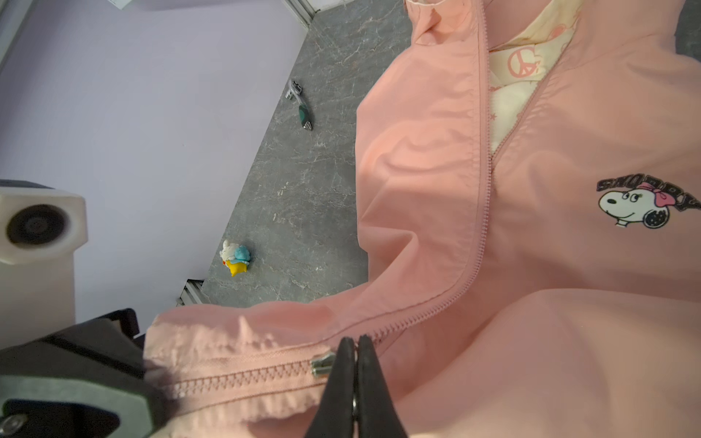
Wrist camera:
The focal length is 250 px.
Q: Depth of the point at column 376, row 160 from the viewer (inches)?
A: about 11.8 in
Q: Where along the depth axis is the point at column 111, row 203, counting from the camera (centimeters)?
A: about 47.0 cm
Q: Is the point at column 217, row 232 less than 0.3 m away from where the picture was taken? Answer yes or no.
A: no
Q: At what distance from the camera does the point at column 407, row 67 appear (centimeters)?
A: about 31.5 cm
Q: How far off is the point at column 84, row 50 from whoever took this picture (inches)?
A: about 15.9 in
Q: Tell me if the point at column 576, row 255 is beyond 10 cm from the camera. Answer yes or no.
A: yes
